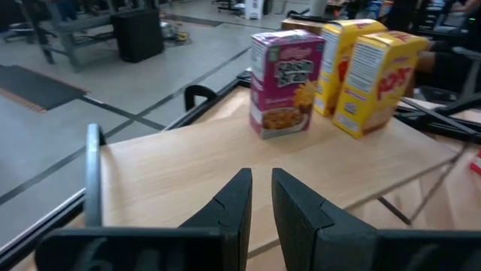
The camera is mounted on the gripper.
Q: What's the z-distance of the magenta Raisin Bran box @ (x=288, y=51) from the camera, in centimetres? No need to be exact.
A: around 26 cm
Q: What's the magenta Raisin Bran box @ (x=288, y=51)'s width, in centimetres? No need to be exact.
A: around 8 cm
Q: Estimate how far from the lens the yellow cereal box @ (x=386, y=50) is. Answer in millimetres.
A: around 255 mm
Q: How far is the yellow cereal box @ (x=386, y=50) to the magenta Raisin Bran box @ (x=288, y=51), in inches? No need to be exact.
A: around 4 in
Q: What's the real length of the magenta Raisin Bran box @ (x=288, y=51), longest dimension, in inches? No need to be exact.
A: around 5 in
